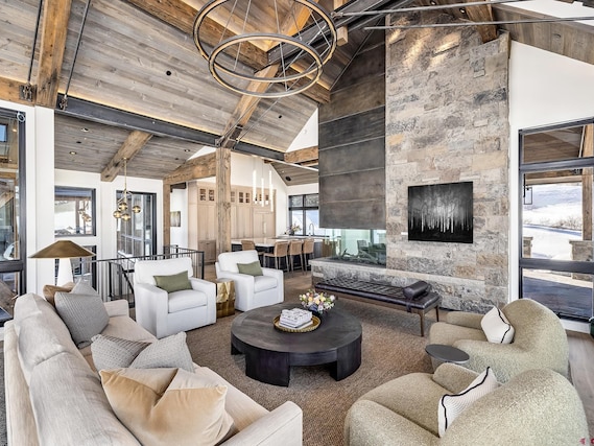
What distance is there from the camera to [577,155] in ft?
13.3

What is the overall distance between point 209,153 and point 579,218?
297 inches

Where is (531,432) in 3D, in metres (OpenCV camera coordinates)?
(0.84, 0.75, 1.11)

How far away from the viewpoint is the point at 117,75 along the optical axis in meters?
4.48

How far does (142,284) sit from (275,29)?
4.25 metres

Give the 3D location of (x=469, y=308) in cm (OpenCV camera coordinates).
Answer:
(256, 128, 461)

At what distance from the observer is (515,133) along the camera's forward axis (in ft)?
14.3

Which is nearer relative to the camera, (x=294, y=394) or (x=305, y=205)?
(x=294, y=394)

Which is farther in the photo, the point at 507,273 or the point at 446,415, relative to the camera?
the point at 507,273

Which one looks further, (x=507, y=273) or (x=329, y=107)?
(x=329, y=107)

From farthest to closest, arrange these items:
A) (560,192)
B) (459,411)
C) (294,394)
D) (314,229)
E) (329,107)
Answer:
(314,229) → (329,107) → (560,192) → (294,394) → (459,411)

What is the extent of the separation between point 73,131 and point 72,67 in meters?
2.61

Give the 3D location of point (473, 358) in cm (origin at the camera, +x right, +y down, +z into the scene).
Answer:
(134, 103, 235)

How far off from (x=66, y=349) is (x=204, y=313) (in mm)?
2504

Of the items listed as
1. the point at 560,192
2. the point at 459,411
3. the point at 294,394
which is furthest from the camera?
the point at 560,192

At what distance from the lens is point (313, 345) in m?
2.70

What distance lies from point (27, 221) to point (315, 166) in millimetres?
6726

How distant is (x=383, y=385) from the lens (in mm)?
1915

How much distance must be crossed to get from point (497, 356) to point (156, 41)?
5407 mm

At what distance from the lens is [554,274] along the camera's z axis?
4238 millimetres

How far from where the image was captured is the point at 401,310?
4435 millimetres

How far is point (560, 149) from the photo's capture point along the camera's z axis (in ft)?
13.7

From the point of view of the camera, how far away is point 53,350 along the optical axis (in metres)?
1.58
